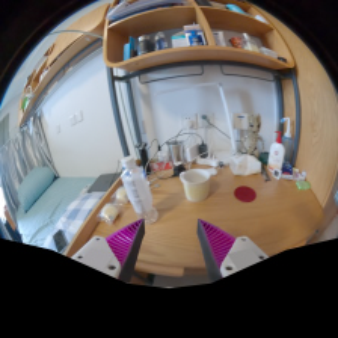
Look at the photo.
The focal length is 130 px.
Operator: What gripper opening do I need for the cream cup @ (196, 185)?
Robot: 9.8 cm.
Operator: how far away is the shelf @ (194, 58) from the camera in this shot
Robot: 37.2 cm.
